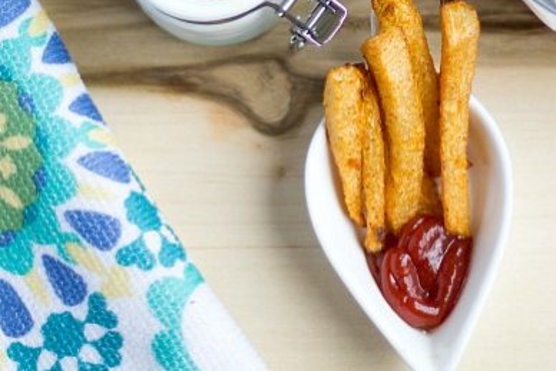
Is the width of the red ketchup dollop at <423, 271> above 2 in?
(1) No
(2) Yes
(1) No

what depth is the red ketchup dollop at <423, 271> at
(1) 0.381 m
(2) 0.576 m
(2) 0.576 m

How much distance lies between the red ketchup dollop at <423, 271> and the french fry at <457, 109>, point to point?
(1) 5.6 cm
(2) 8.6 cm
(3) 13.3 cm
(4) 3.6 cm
(1) 5.6 cm

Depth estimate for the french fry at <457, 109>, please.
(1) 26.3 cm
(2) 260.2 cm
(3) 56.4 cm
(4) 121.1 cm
(3) 56.4 cm

